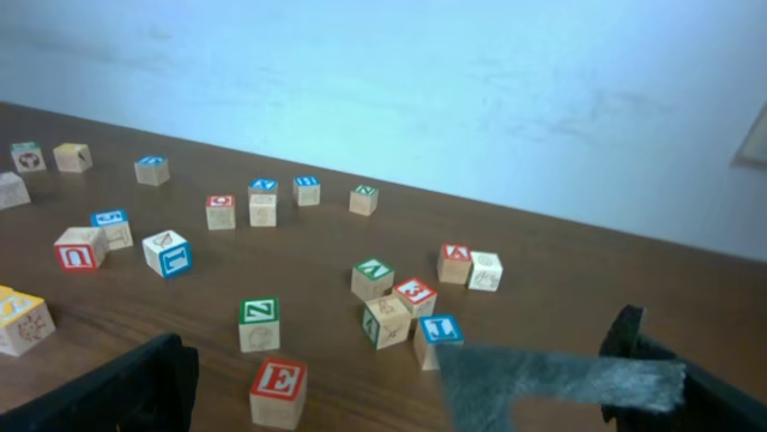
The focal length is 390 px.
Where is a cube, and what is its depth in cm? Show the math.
Position in the image: (259, 310)
Endpoints: (258, 299), (260, 351)
Span in the image = √((260 − 258)² + (351 − 299)²) = 52 px
Real span ≈ 4.1 cm
Depth = focal length × real span / span in the image = 390 × 4.1 / 52 = 30.7 cm
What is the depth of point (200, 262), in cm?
40.6
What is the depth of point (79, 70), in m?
0.70
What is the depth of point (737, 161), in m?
0.52
